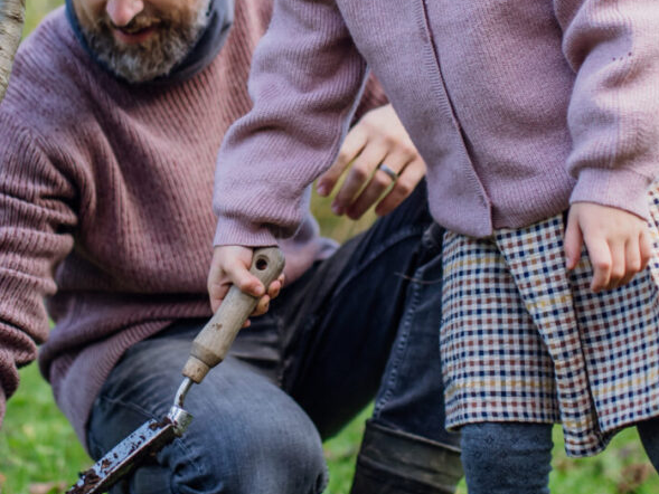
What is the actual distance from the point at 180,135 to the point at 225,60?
0.19m

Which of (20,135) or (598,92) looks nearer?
(598,92)

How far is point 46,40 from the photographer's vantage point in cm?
228

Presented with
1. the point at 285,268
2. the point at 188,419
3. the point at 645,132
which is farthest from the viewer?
the point at 285,268

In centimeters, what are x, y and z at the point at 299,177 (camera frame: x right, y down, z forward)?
(-5, -12, 205)

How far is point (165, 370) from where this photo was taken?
7.14 feet

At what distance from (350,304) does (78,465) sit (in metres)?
1.23

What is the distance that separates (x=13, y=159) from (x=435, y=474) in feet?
2.91

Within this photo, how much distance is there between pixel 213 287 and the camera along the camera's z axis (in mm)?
2030

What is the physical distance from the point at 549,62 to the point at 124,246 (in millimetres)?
857

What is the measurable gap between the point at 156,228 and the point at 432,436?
0.62m

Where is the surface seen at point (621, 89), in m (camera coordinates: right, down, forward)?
(0.38, -0.21, 1.67)

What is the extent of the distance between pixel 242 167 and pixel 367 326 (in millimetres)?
446

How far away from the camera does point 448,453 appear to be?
2175mm

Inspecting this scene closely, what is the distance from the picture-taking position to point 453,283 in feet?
6.53

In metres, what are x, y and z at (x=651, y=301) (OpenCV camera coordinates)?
(0.45, 0.07, 1.80)

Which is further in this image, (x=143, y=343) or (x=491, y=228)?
(x=143, y=343)

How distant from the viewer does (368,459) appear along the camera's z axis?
7.18 feet

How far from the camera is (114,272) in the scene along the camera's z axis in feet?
7.56

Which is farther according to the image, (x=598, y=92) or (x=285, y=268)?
(x=285, y=268)

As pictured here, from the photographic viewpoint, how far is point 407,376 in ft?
7.12

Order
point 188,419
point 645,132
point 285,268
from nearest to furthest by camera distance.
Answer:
1. point 645,132
2. point 188,419
3. point 285,268

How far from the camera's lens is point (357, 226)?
9.73 ft
